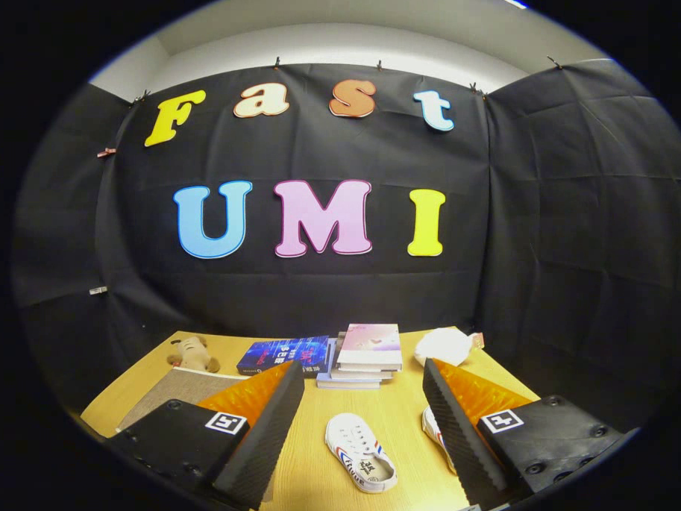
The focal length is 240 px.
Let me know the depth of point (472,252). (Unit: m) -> approx. 1.009 meters
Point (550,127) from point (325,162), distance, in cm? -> approx. 109.1 centimeters
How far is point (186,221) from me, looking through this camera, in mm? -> approx. 861 millimeters
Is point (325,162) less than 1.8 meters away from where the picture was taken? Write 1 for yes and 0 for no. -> 1
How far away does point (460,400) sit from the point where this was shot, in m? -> approx. 0.079 meters
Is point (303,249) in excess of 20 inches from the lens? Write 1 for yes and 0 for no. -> 1
